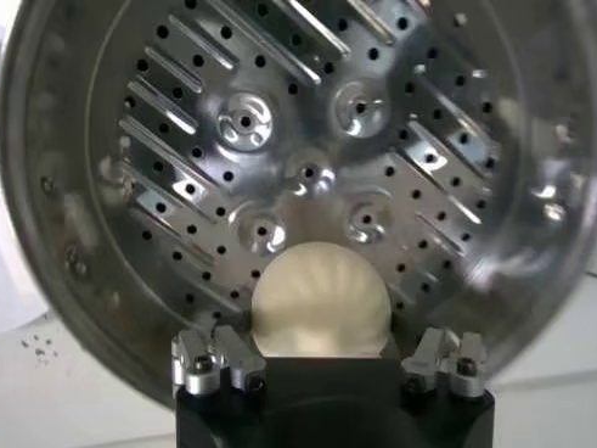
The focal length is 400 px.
camera depth of the surface at [317, 169] = 25.8 centimeters.
camera depth of the surface at [308, 33] = 23.2 centimeters.
camera depth of the surface at [44, 87] = 19.3 centimeters.
camera depth of the surface at [434, 283] = 28.4 centimeters.
camera depth of the surface at [164, 151] = 25.4 centimeters.
camera depth of the surface at [286, 118] = 24.8 centimeters.
depth at the surface at [404, 239] = 27.3 centimeters.
